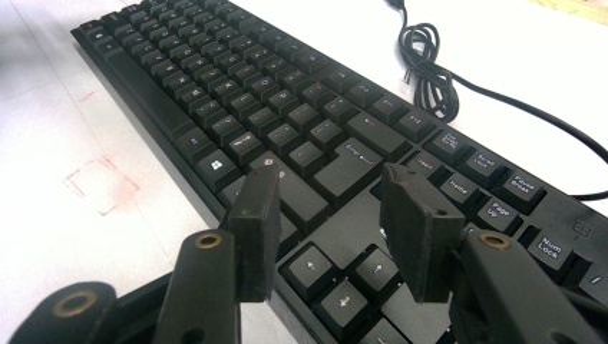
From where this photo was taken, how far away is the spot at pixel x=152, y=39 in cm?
around 24.6 cm

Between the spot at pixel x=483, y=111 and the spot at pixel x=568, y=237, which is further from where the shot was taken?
the spot at pixel x=483, y=111

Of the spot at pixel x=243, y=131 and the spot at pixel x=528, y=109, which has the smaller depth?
the spot at pixel x=528, y=109

